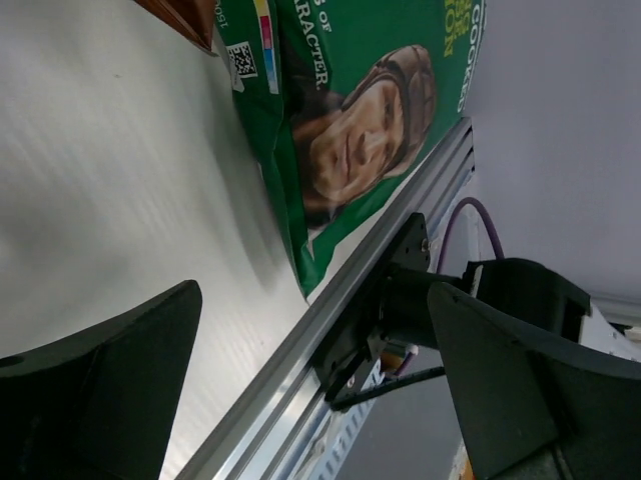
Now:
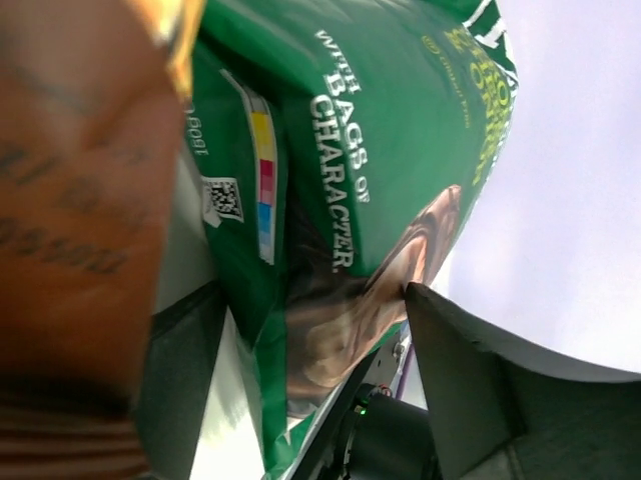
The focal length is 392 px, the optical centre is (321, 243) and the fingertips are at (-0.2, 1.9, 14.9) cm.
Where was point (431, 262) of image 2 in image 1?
[410, 117]
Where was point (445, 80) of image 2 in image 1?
out of view
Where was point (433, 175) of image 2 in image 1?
[391, 27]
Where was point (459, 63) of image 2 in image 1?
out of view
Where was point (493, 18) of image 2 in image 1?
out of view
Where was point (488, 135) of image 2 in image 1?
[449, 9]
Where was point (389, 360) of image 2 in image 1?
[417, 252]
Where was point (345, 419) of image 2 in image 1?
[377, 284]
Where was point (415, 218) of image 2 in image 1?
[378, 60]
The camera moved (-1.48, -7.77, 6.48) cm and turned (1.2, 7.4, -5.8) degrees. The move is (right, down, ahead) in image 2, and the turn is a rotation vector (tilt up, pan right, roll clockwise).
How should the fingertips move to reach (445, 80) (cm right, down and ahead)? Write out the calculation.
Match in image 1: out of view, so can't triangulate
Estimated depth ≈ 14.1 cm
Right of the camera = (x - centre x) * depth / focal length = (445 - 321) * 14.1 / 392 = 4.5 cm
Down from the camera = (y - centre y) * depth / focal length = (80 - 243) * 14.1 / 392 = -5.9 cm
Offset = (right, down, depth) - fingertips = (4.5, -5.9, 14.1) - (-0.2, 1.9, 14.9) = (4.7, -7.8, -0.8) cm
Is that point where the fingertips would close? no
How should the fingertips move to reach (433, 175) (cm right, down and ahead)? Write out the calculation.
Match in image 1: (391, 27)
Lens distortion: small
Corrected for the turn = (391, 27) rotated by (-1.2, -7.4, 5.8) degrees = (360, 47)
Shift in y = 47 - 175 = -128 px
Pixels from centre = 47 - 243 = -196 px
Depth = (focal length * move down - pixels from centre * move ahead) / shift = (392 * (-7.77) - (-196) * 6.48) / (-128) = (-3045.84 - (-1270.08)) / (-128) = -1775.76 / (-128) = 13.9 cm
Right of the camera = (x - centre x) * depth / focal length = (433 - 321) * 13.9 / 392 = 4.0 cm
Down from the camera = (y - centre y) * depth / focal length = (175 - 243) * 13.9 / 392 = -2.4 cm
Offset = (right, down, depth) - fingertips = (4.0, -2.4, 13.9) - (-0.2, 1.9, 14.9) = (4.2, -4.3, -1.0) cm
Is that point where the fingertips would close? no
